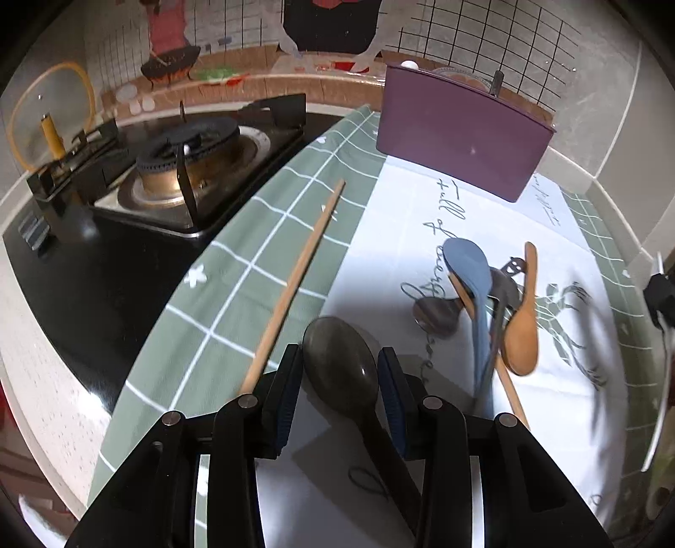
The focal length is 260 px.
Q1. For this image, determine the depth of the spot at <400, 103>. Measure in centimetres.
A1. 21.0 cm

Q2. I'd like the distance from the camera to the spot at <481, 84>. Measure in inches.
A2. 10.6 in

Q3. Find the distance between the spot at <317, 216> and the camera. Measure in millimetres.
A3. 184 mm

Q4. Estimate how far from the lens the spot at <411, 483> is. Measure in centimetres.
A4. 9.4 cm

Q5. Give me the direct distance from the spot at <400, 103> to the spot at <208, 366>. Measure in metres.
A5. 0.277 m

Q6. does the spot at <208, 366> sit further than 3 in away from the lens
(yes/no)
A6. yes

